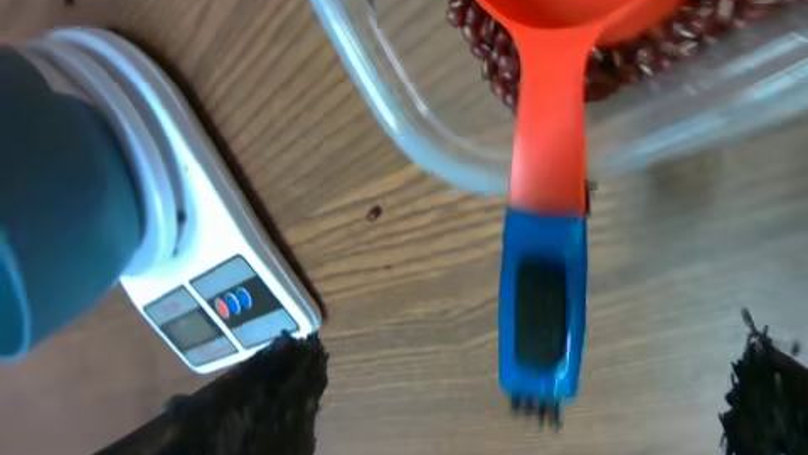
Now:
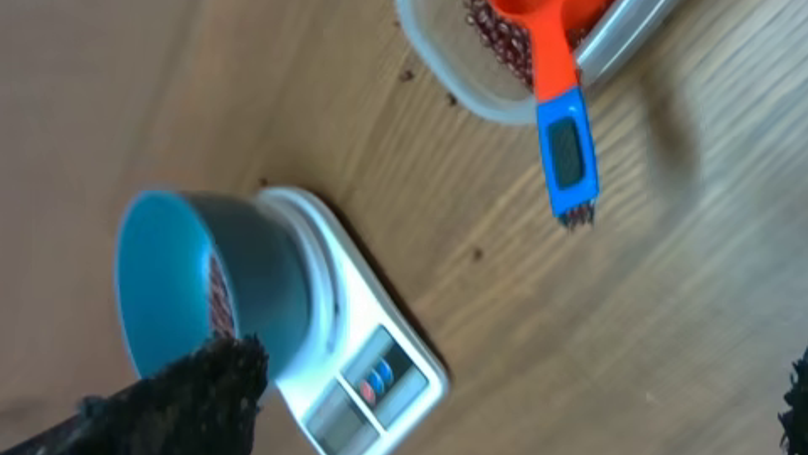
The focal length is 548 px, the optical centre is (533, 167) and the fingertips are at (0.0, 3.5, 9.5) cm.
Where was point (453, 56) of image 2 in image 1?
[374, 24]
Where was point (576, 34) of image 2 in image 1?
[602, 59]
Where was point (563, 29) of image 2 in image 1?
[582, 82]
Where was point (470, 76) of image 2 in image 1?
[399, 66]
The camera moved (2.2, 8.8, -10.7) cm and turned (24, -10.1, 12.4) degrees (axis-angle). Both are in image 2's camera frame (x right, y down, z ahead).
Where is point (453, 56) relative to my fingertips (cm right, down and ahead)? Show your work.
In image 1: (374, 24)
Lens distortion: small
Without the rotation = (374, 24) rotated by (-24, 10.1, -12.4) degrees = (475, 283)
Shift in y = 283 − 56 = 227 px
Pixels from centre = 283 − 167 = 116 px
Depth = (focal length × move down − pixels from centre × move ahead) / shift = (548 × 8.8 − 116 × (-10.7)) / 227 = (4822.4 − (-1241.2)) / 227 = 6063.6 / 227 = 26.7 cm
Right of the camera = (x − centre x) × depth / focal length = (453 − 533) × 26.7 / 548 = -3.9 cm
Down from the camera = (y − centre y) × depth / focal length = (56 − 167) × 26.7 / 548 = -5.4 cm
Offset = (right, down, depth) − fingertips = (-3.9, -5.4, 26.7) − (0.0, 3.5, 9.5) = (-3.9, -8.9, 17.2) cm
Between the fingers? no
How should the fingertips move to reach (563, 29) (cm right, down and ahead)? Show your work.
In image 1: (582, 82)
Lens distortion: small
Without the rotation = (582, 82) rotated by (-24, 10.1, -12.4) degrees = (690, 295)
Shift in y = 295 − 29 = 266 px
Pixels from centre = 295 − 167 = 128 px
Depth = (focal length × move down − pixels from centre × move ahead) / shift = (548 × 8.8 − 128 × (-10.7)) / 266 = (4822.4 − (-1369.6)) / 266 = 6192 / 266 = 23.3 cm
Right of the camera = (x − centre x) × depth / focal length = (563 − 533) × 23.3 / 548 = 1.3 cm
Down from the camera = (y − centre y) × depth / focal length = (29 − 167) × 23.3 / 548 = -5.9 cm
Offset = (right, down, depth) − fingertips = (1.3, -5.9, 23.3) − (0.0, 3.5, 9.5) = (1.3, -9.4, 13.8) cm
Between the fingers? no
